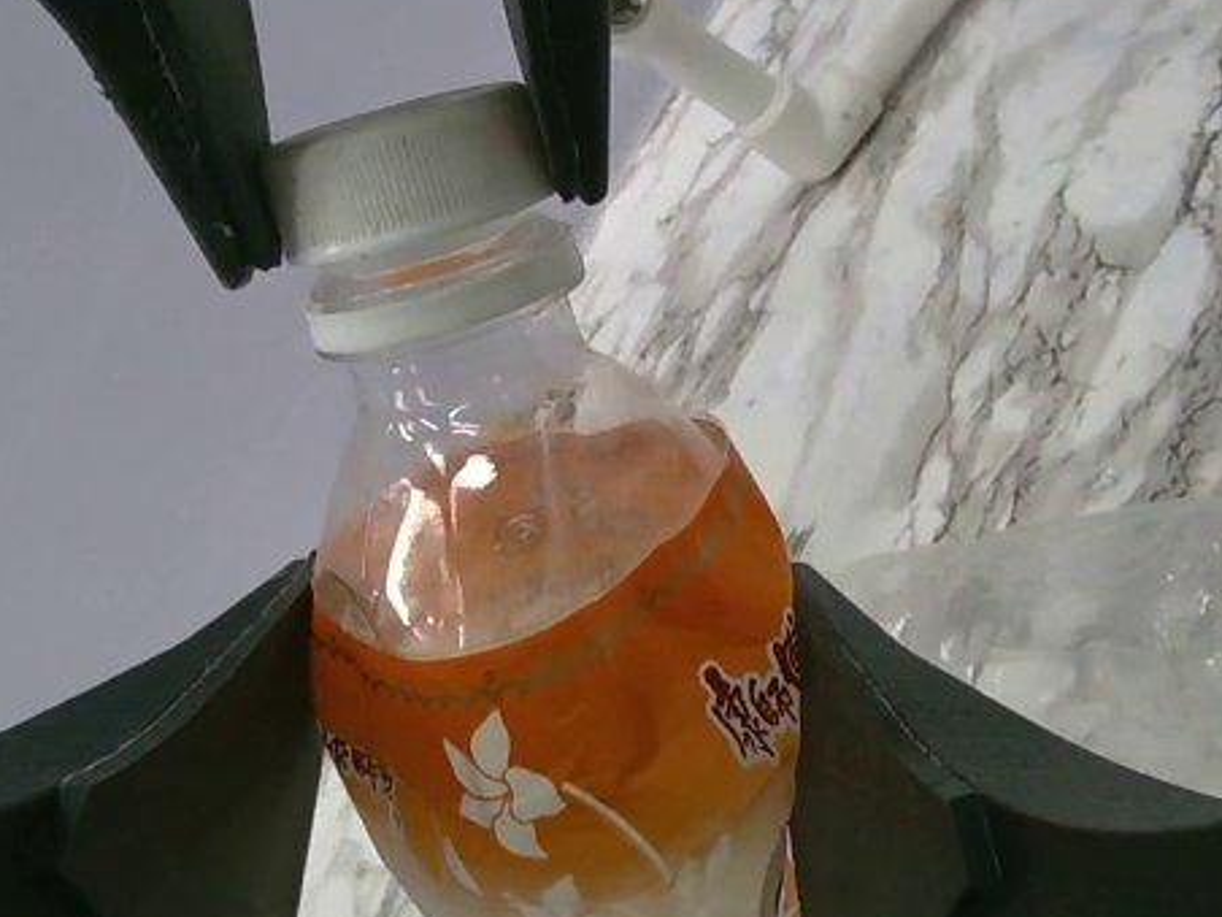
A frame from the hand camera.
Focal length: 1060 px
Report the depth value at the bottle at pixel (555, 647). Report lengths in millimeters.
105 mm
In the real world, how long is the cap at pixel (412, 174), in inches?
1.1 in
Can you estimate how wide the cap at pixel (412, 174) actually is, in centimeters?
1.4 cm
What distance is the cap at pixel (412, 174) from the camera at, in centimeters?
10.5 cm
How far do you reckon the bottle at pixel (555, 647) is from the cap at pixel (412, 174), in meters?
0.049 m
